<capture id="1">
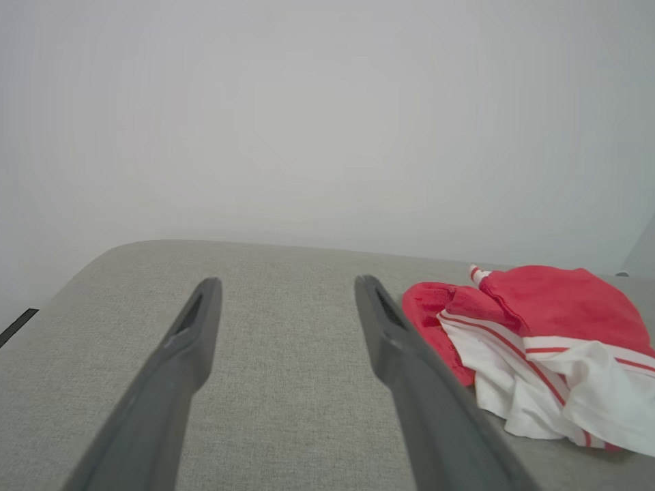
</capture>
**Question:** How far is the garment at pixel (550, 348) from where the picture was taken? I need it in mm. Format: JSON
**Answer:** {"estimate_mm": 275}

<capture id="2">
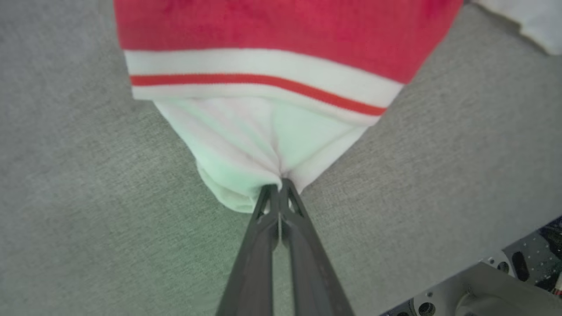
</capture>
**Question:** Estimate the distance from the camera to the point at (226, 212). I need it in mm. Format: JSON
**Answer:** {"estimate_mm": 107}

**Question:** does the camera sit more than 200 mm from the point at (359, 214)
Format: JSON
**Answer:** {"estimate": false}

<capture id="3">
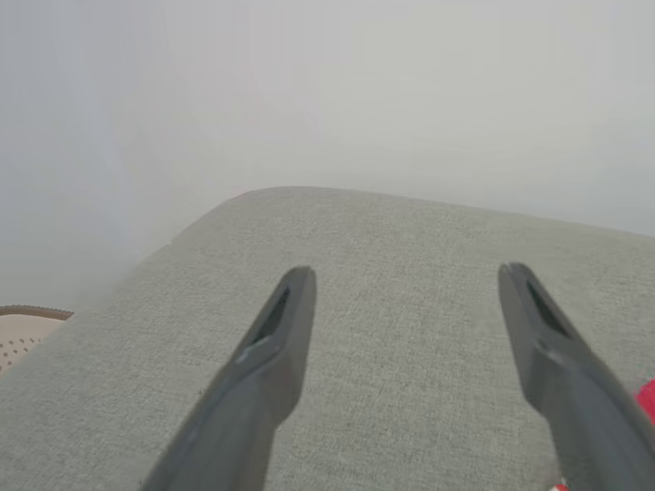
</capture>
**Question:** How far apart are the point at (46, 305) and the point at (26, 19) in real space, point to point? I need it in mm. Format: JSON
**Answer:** {"estimate_mm": 418}

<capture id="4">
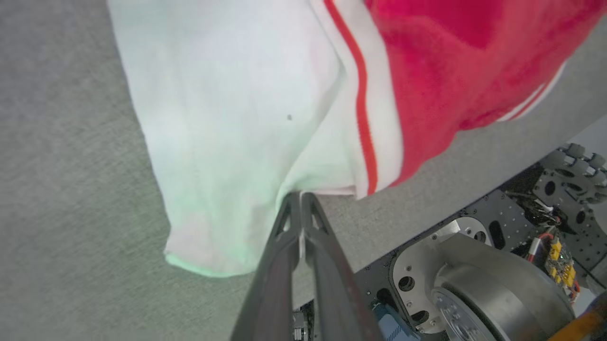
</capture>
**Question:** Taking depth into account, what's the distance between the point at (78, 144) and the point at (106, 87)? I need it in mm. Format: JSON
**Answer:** {"estimate_mm": 27}

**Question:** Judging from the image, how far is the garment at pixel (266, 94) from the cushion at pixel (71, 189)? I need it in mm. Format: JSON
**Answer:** {"estimate_mm": 92}

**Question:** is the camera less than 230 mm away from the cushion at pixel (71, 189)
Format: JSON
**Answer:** {"estimate": true}

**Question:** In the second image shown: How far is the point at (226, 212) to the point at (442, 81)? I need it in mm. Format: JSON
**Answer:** {"estimate_mm": 124}

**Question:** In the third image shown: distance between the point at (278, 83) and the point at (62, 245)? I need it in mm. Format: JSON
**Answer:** {"estimate_mm": 440}

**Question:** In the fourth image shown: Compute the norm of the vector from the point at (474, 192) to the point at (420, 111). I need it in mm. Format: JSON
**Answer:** {"estimate_mm": 68}

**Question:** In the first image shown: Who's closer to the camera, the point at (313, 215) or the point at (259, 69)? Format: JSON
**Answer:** {"estimate": "point at (259, 69)"}

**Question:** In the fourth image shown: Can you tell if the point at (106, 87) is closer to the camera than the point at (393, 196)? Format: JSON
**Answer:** {"estimate": true}

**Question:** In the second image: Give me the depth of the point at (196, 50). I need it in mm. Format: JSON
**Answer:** {"estimate_mm": 95}

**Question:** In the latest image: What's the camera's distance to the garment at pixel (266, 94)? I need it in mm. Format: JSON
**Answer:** {"estimate_mm": 99}

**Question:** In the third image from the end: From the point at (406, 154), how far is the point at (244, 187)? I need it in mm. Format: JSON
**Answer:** {"estimate_mm": 81}

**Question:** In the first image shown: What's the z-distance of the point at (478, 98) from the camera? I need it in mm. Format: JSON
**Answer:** {"estimate_mm": 572}

